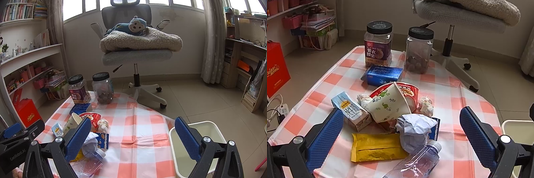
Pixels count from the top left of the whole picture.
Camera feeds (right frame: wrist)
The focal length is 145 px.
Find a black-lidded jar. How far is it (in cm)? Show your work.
Position in the image: (378, 45)
Edge pixels: (364, 44), (391, 43)
Size in the image = √((391 − 364)² + (44 − 43)²) = 27 px
Real size ≈ 9.9 cm
Distance = focal length × real size / size in the image = 145 × 9.9 / 27 = 53.2 cm
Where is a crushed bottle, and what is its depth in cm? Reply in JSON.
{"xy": [408, 171], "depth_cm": 23.5}
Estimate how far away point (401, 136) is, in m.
0.29
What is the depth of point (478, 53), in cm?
135.9
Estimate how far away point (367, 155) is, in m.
0.26
